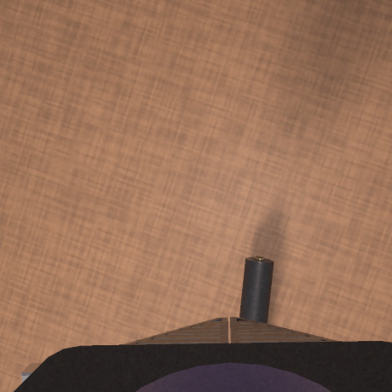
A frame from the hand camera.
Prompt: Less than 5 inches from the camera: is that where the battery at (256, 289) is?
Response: No

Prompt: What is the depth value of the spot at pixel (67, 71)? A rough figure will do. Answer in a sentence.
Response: The range from the camera to the spot at pixel (67, 71) is 8 inches.

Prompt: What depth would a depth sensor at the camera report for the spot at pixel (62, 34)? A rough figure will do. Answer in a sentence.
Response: Relative to the camera, the spot at pixel (62, 34) sits at a depth of 8 inches.

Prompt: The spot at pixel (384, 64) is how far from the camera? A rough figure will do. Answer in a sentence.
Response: From where the picture was taken, the spot at pixel (384, 64) is about 7 inches away.

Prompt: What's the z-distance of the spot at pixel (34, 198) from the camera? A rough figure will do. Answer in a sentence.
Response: The spot at pixel (34, 198) lies at roughly 8 inches from the camera.

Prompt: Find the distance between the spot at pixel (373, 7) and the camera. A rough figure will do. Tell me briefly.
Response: The spot at pixel (373, 7) sits 7 inches from the camera.

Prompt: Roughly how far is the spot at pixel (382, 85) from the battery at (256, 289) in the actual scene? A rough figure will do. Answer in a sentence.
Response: The direct distance between the spot at pixel (382, 85) and the battery at (256, 289) works out to 5 inches.

